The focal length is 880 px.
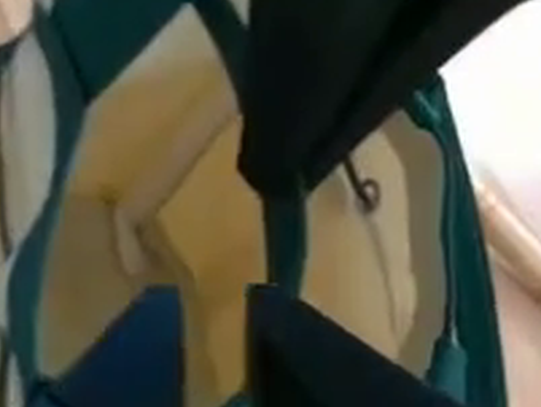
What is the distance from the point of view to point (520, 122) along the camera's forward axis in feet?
1.607

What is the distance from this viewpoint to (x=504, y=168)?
466 millimetres

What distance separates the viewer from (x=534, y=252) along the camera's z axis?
1.370 ft

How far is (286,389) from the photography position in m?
0.088

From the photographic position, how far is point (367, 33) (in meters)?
0.161

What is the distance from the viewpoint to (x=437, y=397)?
0.261 feet

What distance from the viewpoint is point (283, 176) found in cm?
17.5

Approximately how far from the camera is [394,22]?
0.163 meters
